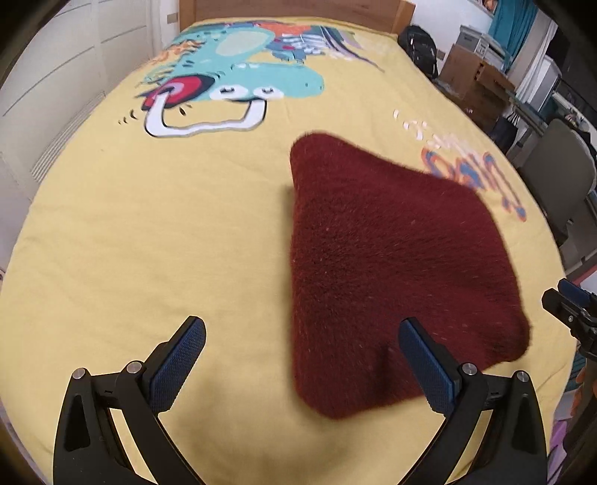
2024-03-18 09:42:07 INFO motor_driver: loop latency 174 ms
Question: I need the actual distance from the yellow bedspread at (131,243) to pixel (466,351), not the on-screen one. Use centimetres.
Answer: ~34.4 centimeters

Question: Determine whether pixel (472,144) or pixel (296,127) is closer to the camera.
Answer: pixel (296,127)

Question: What depth would a depth sensor at the camera report for the yellow bedspread at (131,243), in centimetres?
Answer: ~20.9 centimeters

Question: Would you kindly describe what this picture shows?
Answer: A robot gripper's two jaws reach over a bed with a cartoon-printed sheet, where a fuzzy piece of fabric lies, with a cluttered room in the background.

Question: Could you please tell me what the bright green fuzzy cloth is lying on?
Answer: The cloth is dark red, and it's on a bed.

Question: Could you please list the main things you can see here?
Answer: Bed, folded cloth, gripper jaws, backpack, boxes, chair

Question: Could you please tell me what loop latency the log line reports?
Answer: The log line reports a loop latency of 174 ms.

Question: For my depth test, please say which of pixel (462,336) and pixel (242,252) is the farther object.
Answer: pixel (242,252)

